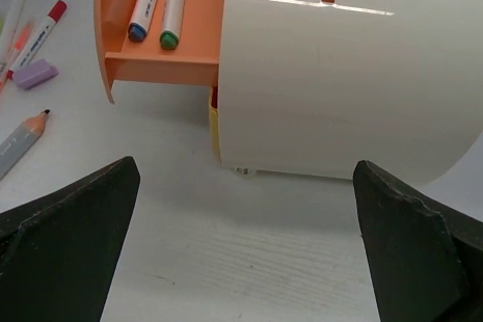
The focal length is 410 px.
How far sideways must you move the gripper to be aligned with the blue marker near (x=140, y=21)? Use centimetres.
Looks like 7.5 centimetres to the left.
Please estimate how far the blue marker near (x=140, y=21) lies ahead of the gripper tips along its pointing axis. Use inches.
5.5 inches.
